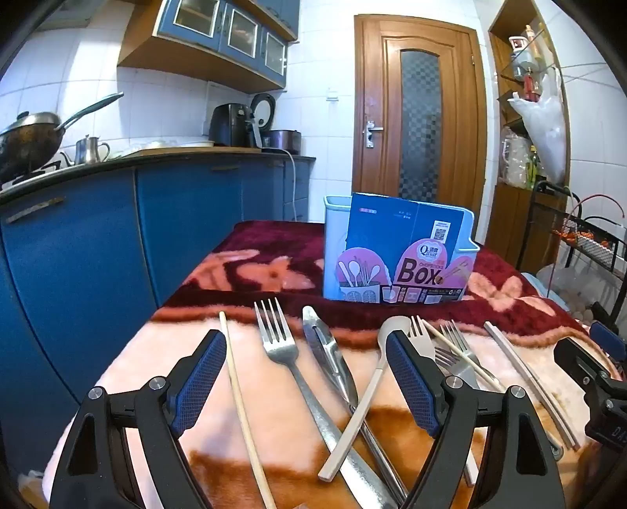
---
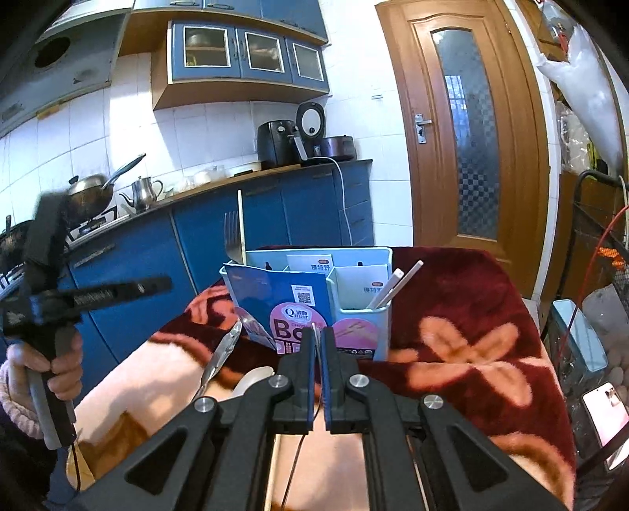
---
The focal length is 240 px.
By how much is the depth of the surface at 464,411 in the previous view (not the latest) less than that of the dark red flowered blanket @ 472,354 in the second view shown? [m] 0.180 m.
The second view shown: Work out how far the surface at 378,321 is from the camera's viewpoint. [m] 0.224 m.
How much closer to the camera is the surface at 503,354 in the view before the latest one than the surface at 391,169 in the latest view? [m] 1.203 m.
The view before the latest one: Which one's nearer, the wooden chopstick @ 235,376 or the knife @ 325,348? The wooden chopstick.
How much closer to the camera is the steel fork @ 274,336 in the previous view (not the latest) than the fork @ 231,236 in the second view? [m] 0.082 m.
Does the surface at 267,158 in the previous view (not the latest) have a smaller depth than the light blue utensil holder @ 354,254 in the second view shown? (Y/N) N.
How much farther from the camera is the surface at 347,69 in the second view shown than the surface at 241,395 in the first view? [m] 1.024 m.
